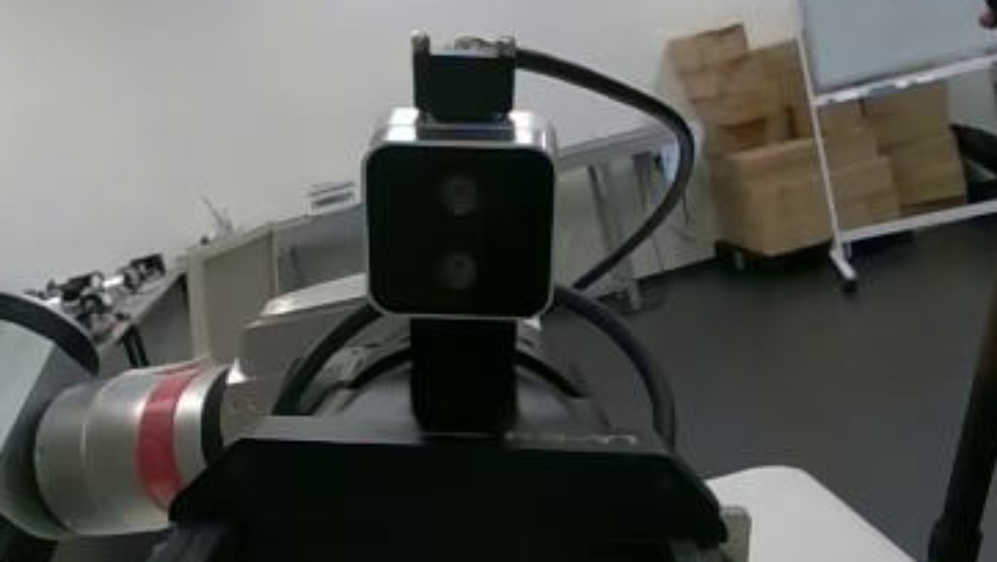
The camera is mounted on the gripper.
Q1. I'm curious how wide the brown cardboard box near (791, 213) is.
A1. Just about 11.9 in.

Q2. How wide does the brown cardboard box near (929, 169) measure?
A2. Somewhere near 11.5 in.

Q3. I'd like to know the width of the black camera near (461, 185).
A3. roughly 1.6 in

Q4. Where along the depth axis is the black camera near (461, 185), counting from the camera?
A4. It's about 9.2 in away.

